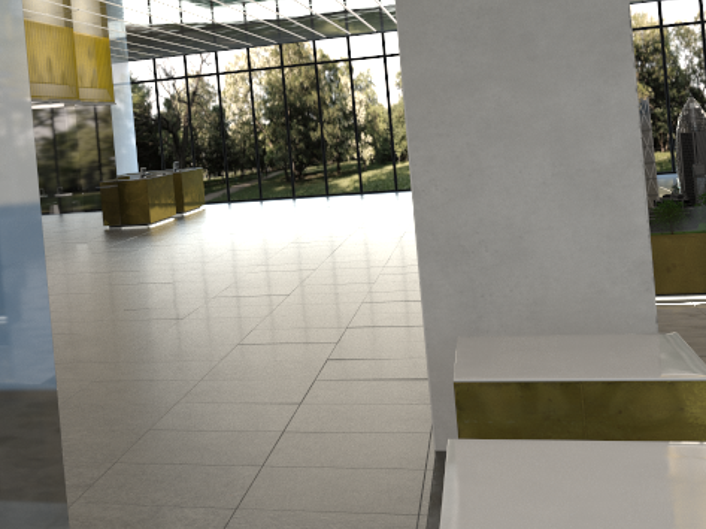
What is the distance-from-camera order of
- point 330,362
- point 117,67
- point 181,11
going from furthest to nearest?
point 117,67 > point 181,11 > point 330,362

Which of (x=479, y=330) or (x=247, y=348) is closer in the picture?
(x=479, y=330)

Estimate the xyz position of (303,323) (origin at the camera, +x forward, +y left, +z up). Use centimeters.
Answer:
(1833, 68, -80)

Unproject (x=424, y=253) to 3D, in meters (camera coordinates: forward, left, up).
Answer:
(11.02, -0.52, 0.10)

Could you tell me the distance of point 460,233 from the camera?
10978mm

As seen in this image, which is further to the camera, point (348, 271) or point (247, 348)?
point (348, 271)

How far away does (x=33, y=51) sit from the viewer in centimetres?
3057

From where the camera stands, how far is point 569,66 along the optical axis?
35.3 ft

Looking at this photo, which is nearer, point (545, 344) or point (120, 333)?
point (545, 344)

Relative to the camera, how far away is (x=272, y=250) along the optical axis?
2956cm

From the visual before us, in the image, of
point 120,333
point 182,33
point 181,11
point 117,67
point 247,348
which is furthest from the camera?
point 117,67

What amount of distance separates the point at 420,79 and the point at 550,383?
3.63m

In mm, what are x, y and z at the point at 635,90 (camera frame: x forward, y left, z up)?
(10757, -1975, 1320)

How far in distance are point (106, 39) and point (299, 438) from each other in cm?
2903

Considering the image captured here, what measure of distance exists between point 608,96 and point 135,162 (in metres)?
41.0

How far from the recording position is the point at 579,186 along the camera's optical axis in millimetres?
10865

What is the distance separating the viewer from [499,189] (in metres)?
10.9

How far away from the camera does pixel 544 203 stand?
1090 cm

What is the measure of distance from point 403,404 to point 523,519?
25.3 feet

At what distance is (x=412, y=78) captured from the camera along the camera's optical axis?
10867 mm

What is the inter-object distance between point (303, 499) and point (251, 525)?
28.0 inches

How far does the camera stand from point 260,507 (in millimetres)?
9542

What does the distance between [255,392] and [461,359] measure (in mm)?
5331
